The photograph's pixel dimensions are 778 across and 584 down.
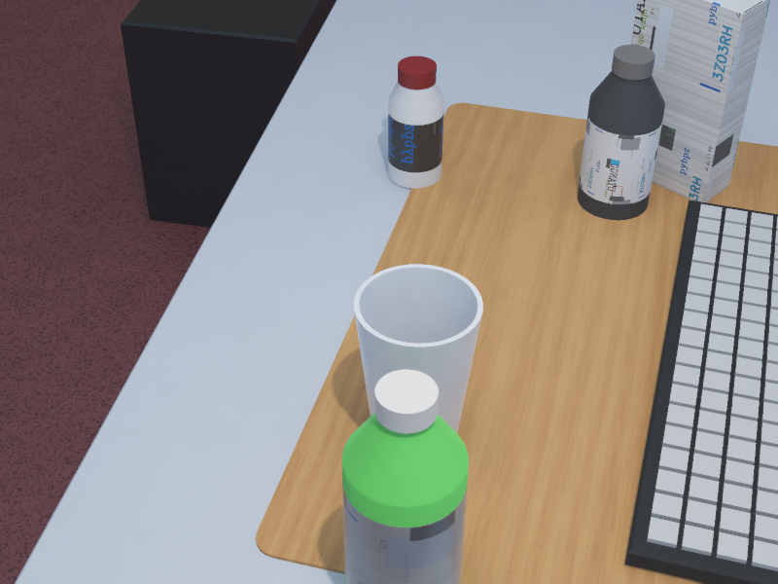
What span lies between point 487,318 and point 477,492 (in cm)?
16.0

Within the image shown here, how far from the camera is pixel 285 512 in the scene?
0.70 m

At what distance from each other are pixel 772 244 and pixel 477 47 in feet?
1.29

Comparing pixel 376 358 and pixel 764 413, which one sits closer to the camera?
pixel 376 358

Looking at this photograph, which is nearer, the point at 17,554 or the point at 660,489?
the point at 660,489

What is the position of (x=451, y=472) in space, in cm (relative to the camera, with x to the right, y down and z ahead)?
(3.0, 8.7, 57.2)

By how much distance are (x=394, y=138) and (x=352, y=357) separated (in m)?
0.22

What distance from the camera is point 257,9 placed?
1921mm

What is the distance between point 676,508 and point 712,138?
341mm

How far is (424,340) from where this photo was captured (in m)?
0.73

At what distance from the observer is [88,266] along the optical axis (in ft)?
6.64

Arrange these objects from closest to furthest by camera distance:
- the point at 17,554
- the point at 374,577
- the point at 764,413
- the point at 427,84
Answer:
1. the point at 374,577
2. the point at 764,413
3. the point at 427,84
4. the point at 17,554

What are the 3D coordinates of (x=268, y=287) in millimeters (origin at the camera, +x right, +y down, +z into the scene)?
(-87, -3, 862)

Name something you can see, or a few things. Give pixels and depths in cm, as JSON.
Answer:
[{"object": "bottle", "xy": [621, 137], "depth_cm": 87.9}]

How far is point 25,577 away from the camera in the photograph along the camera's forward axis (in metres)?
0.66

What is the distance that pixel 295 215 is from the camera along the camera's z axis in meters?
0.93

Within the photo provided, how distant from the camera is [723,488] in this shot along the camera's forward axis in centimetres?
69.4

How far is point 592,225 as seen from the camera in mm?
920
